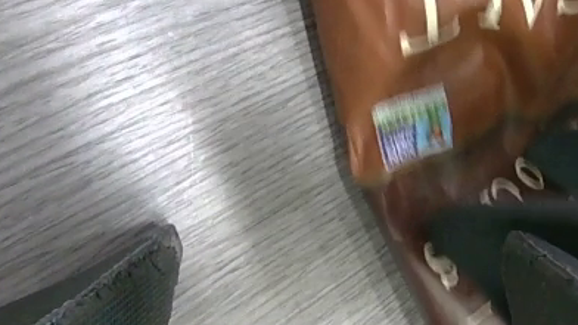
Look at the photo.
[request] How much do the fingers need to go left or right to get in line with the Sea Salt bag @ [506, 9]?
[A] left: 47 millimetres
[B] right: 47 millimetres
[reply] B
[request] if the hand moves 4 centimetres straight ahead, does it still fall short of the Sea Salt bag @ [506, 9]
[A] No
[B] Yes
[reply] B
